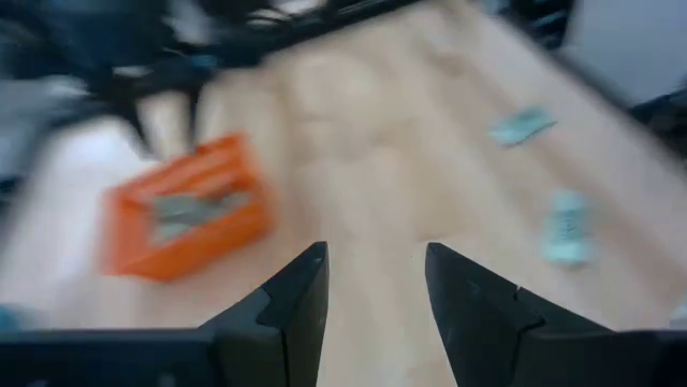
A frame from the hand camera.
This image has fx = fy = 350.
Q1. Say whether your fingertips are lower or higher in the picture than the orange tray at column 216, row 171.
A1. lower

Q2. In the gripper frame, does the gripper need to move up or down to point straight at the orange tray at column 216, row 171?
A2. down

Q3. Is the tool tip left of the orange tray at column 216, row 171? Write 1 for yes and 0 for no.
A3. 0

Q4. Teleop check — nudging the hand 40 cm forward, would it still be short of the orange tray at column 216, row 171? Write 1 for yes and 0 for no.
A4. 0

